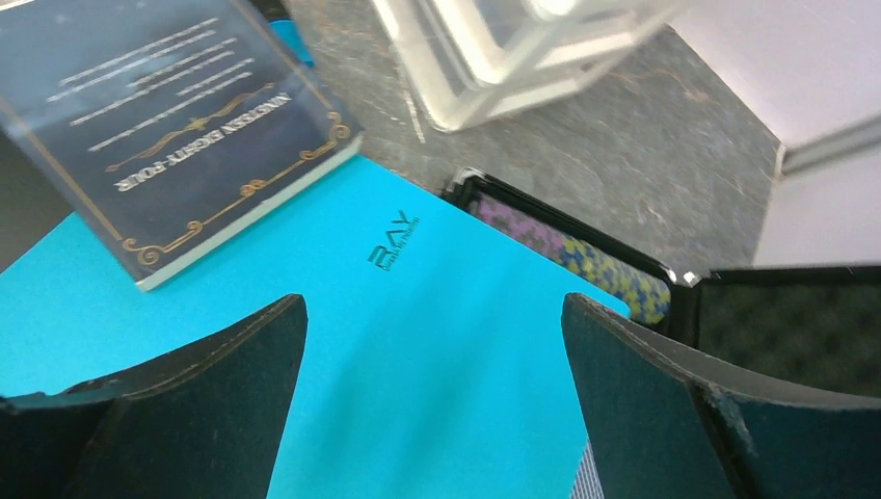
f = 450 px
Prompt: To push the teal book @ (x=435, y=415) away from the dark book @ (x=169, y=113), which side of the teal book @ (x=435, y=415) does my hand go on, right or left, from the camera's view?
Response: Left

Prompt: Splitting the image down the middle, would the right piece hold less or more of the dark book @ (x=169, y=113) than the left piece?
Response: Less

